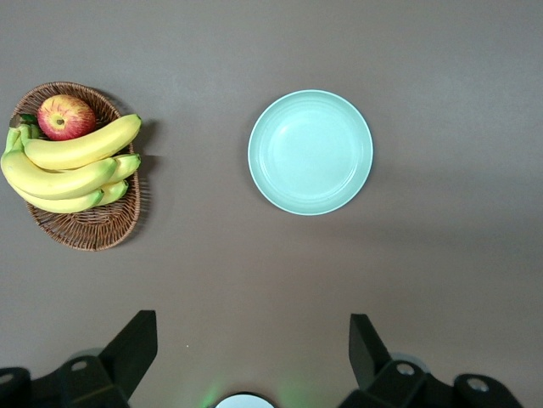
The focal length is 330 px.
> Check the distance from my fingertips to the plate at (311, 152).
0.420 m.
